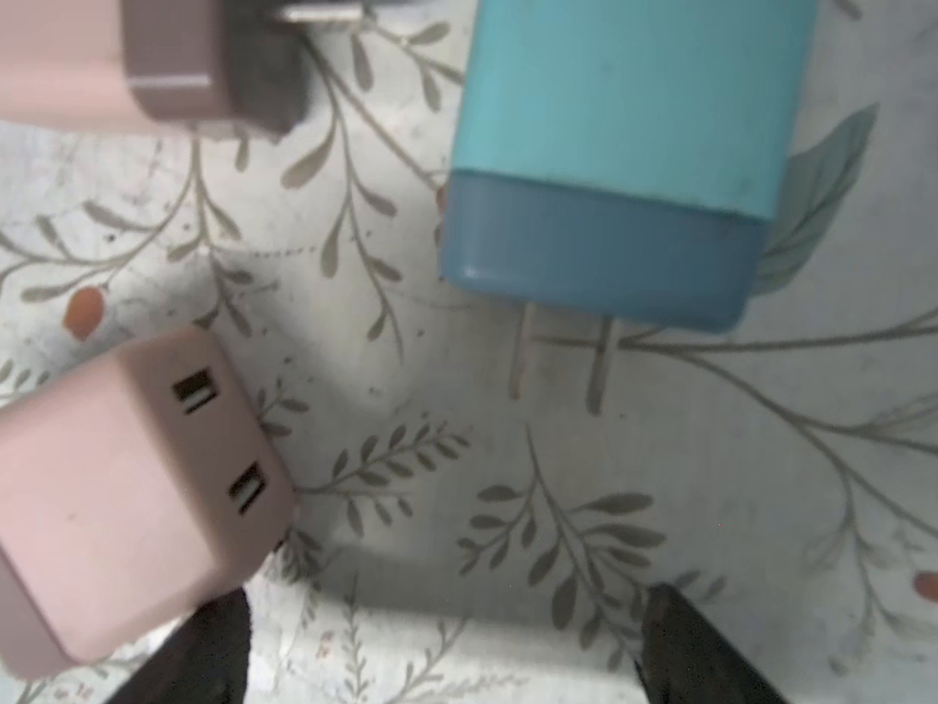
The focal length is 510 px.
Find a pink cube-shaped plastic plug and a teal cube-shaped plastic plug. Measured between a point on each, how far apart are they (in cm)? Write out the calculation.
Pink cube-shaped plastic plug: pixel (92, 500), depth ≈ 8.0 cm
Teal cube-shaped plastic plug: pixel (627, 97), depth ≈ 6.1 cm
Offset across the image ≈ 9.2 cm
Depth offset = 8.0 − 6.1 = 1.9 cm
Straight-line distance = √(offset across the image² + depth offset²) = √(9.2² + 1.9²) = 9.4 cm
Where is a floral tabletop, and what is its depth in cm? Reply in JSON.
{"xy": [927, 507], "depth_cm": 9.3}
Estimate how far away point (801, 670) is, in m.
0.100
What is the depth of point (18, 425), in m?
0.079
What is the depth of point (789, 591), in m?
0.098
